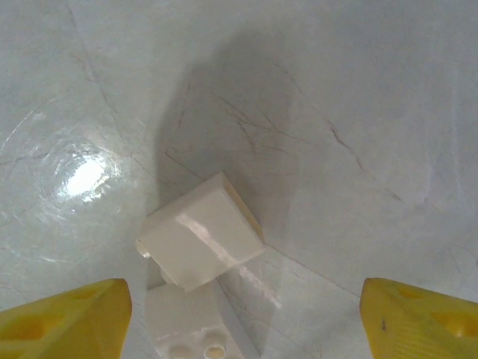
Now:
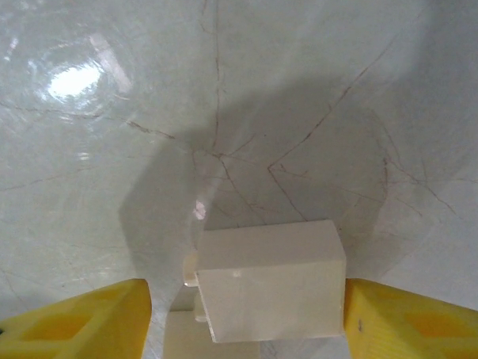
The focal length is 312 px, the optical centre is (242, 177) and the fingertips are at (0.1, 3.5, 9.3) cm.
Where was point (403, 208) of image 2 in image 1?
[271, 151]
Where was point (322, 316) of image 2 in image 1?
[239, 239]
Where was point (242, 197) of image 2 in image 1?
[158, 179]
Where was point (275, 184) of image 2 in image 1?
[174, 162]
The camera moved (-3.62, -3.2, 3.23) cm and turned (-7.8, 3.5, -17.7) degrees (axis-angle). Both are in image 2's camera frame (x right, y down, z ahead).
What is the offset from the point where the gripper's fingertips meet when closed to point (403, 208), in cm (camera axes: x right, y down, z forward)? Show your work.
Match in image 1: (271, 151)
Lens distortion: small
With the camera's turn undone = (271, 151) rotated by (7.8, -3.5, 17.7) degrees = (266, 116)
Parallax in x = 266 - 403 = -137 px
Pixels from centre = 266 - 242 = 24 px
Depth = (focal length * move right - pixels from centre * move ahead) / parallax = (312 * (-3.62) - 24 * 3.23) / (-137) = (-1129.44 - 77.52) / (-137) = -1206.96 / (-137) = 8.8 cm
Right of the camera = (x - centre x) * depth / focal length = (403 - 242) * 8.8 / 312 = 4.5 cm
Down from the camera = (y - centre y) * depth / focal length = (208 - 177) * 8.8 / 312 = 0.9 cm
Offset = (right, down, depth) - fingertips = (4.5, 0.9, 8.8) - (0.1, 3.5, 9.3) = (4.4, -2.6, -0.5) cm
Between the fingers? no
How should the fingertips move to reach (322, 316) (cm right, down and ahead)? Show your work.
Match in image 1: (239, 239)
Lens distortion: small
With the camera's turn undone = (239, 239) rotated by (7.8, -3.5, 17.7) degrees = (208, 190)
Parallax in y = 190 - 316 = -126 px
Pixels from centre = 190 - 177 = 13 px
Depth = (focal length * move down - pixels from centre * move ahead) / parallax = (312 * (-3.2) - 13 * 3.23) / (-126) = (-998.4 - 41.99) / (-126) = -1040.39 / (-126) = 8.3 cm
Right of the camera = (x - centre x) * depth / focal length = (322 - 242) * 8.3 / 312 = 2.1 cm
Down from the camera = (y - centre y) * depth / focal length = (316 - 177) * 8.3 / 312 = 3.7 cm
Offset = (right, down, depth) - fingertips = (2.1, 3.7, 8.3) - (0.1, 3.5, 9.3) = (2.0, 0.2, -1.0) cm
Between the fingers? maybe
